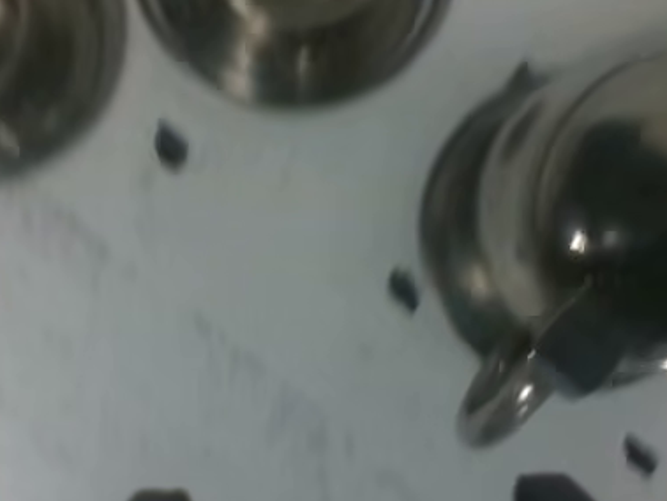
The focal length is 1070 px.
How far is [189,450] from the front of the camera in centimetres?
32.0

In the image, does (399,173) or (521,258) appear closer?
(521,258)

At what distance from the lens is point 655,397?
332mm

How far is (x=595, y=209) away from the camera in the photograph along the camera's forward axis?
0.788ft

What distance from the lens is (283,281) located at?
0.323 metres

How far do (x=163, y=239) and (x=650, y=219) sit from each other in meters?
0.147

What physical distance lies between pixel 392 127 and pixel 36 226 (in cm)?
11.1

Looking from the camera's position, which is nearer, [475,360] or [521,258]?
[521,258]

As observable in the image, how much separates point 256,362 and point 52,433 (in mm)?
64

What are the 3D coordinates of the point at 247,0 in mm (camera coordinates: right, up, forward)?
(-24, 69, 299)

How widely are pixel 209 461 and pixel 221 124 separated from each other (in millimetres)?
101

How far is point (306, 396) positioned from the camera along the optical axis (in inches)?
12.71

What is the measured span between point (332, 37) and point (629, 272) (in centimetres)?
12.4

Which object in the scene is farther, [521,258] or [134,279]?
[134,279]

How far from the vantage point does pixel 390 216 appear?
326mm

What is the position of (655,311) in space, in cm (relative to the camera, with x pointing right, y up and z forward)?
(7.1, -1.3, 23.9)

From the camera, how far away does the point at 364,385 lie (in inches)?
12.77

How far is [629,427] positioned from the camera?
0.331 meters

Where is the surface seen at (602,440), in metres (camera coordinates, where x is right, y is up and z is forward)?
(0.082, -0.058, 0.330)

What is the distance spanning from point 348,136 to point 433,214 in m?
0.035

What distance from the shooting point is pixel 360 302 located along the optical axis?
0.325 m
